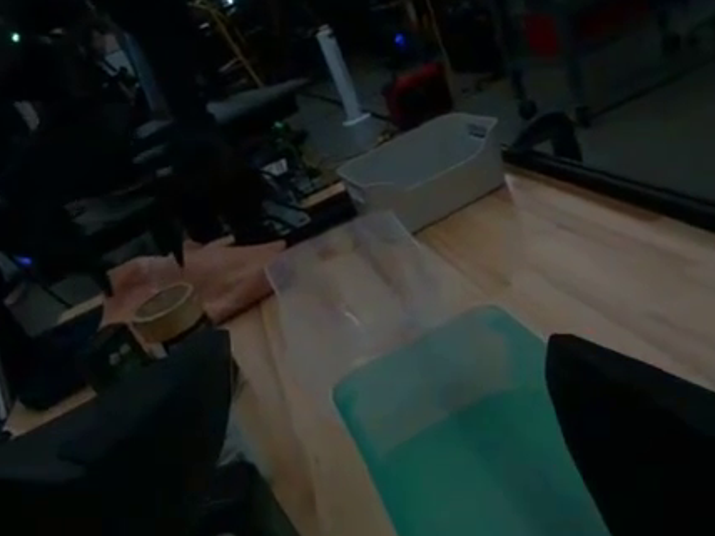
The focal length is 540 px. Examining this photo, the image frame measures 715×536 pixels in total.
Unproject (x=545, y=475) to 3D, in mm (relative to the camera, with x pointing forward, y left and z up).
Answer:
(326, -112, -124)

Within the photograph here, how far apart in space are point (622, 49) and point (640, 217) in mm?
3268

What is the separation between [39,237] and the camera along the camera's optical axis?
0.428 metres

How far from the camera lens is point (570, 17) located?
2.986 m

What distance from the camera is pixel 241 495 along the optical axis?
11.35 inches

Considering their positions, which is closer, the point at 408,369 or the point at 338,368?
the point at 408,369

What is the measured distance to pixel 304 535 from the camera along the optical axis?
13.83 inches

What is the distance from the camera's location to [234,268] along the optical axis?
68.1 cm

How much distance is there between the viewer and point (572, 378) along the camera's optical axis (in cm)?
9.7

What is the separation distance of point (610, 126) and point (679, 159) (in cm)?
68.7

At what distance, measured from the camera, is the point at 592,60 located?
3206 millimetres

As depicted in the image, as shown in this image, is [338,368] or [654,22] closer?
[338,368]

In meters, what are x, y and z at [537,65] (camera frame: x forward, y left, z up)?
(3.398, -1.125, 1.269)

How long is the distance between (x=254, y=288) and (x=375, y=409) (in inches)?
13.18

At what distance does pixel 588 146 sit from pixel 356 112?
8.575ft

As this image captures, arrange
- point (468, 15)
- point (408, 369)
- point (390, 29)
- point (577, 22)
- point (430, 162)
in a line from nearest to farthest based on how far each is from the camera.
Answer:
point (408, 369) → point (430, 162) → point (577, 22) → point (468, 15) → point (390, 29)

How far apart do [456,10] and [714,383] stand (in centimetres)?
481.3

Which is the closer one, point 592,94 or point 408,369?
point 408,369

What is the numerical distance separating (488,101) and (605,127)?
1.219 m

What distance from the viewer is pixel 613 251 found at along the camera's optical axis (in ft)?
1.619

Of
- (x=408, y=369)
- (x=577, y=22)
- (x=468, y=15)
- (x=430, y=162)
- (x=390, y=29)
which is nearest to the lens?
(x=408, y=369)

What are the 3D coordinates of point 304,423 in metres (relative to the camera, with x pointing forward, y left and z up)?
(0.444, 0.043, -0.127)

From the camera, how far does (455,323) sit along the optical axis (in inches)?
14.82
